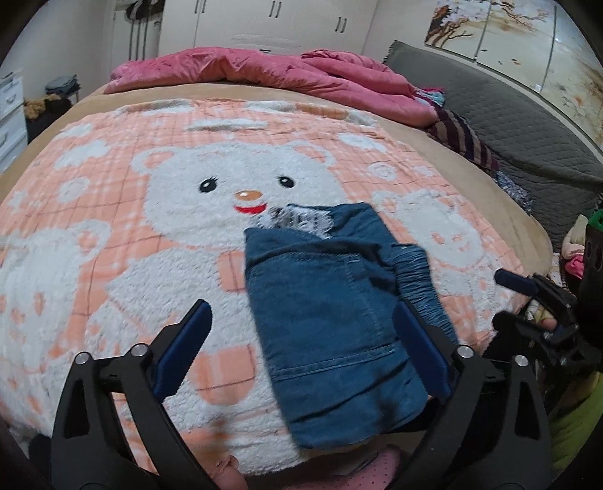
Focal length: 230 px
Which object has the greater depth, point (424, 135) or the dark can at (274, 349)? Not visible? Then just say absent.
absent
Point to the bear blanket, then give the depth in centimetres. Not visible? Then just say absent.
(151, 234), 21.6 centimeters
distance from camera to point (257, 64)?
75.8 centimeters.
